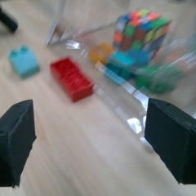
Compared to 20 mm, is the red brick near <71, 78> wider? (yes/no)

yes

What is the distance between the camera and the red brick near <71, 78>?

22.7 cm

